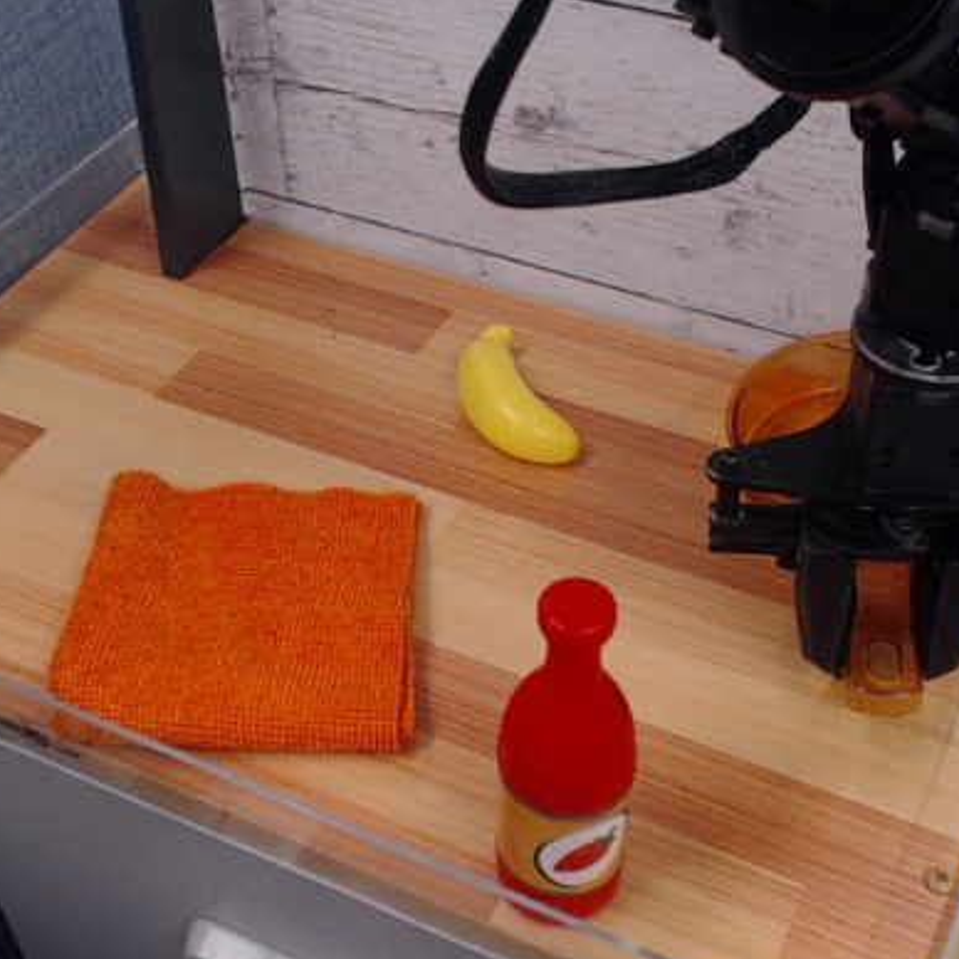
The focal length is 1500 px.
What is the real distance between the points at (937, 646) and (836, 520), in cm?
4.9
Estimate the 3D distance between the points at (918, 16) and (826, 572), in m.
0.181
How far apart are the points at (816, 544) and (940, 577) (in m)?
0.046
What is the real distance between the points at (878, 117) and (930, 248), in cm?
4.4
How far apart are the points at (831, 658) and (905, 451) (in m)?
0.074
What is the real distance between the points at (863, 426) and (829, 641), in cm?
6.8
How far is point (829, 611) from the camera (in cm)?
40.8
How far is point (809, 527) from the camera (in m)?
0.396
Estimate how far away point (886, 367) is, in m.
0.352
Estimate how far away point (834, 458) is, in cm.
39.5
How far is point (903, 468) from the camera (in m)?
0.376
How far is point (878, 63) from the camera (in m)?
0.252
